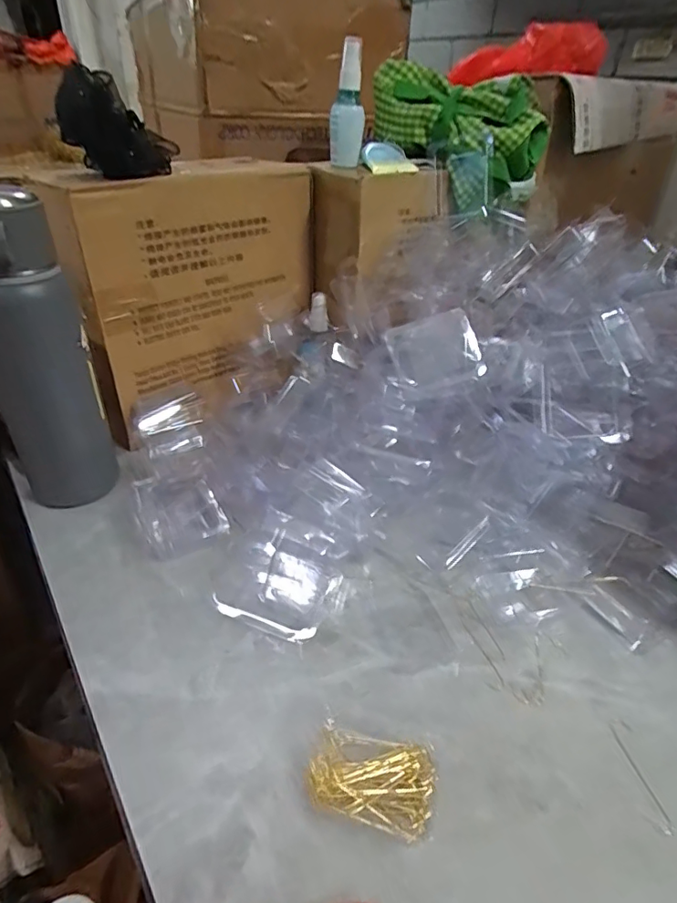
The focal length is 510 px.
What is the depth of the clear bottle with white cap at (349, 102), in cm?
58.5
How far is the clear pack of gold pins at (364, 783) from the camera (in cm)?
30.4
